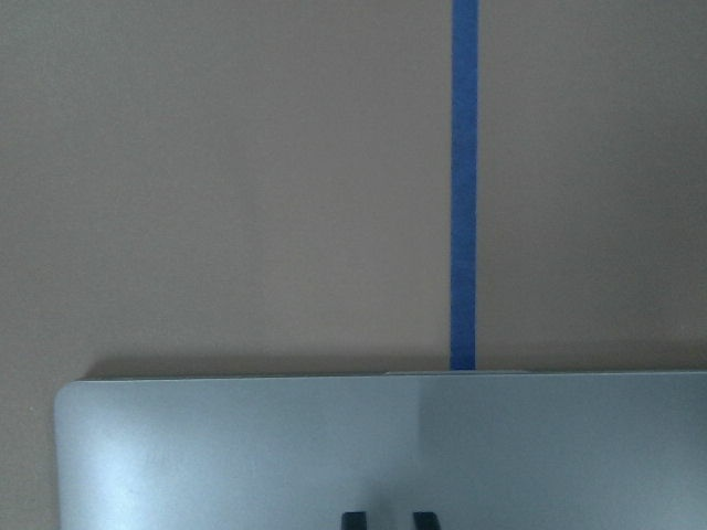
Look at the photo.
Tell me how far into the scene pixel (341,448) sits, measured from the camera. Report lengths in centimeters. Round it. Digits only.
19

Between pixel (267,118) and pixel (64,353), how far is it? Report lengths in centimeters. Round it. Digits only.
12

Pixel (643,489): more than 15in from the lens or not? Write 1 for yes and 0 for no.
0

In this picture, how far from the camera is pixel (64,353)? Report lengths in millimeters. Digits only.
200

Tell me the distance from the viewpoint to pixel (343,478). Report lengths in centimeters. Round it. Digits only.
19

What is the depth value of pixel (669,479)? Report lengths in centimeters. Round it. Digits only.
19

